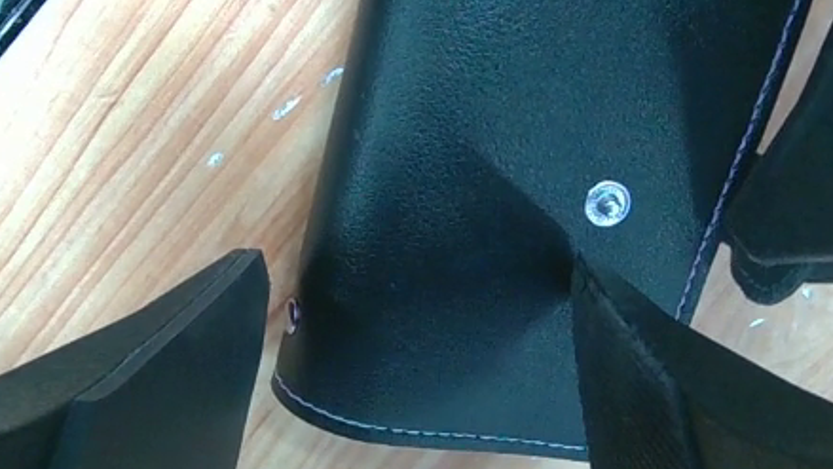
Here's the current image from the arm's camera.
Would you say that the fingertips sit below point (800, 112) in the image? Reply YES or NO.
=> YES
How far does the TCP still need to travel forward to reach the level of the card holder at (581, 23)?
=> About 0.026 metres
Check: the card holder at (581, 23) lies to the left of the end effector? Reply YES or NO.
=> NO
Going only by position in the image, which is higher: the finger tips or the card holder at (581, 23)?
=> The card holder at (581, 23)
